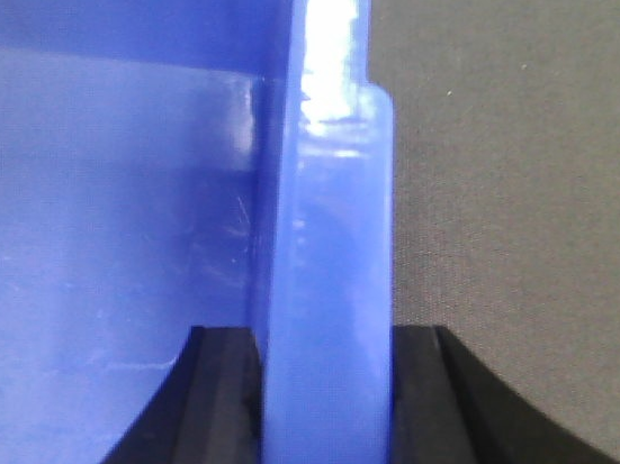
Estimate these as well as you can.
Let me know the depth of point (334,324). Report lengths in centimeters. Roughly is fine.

10 centimeters

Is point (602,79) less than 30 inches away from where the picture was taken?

Yes

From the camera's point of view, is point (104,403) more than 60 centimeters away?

No

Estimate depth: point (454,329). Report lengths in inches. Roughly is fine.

12 inches

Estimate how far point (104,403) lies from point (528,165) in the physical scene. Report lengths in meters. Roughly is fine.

0.27 meters

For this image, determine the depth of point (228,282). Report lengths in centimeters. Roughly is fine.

26 centimeters

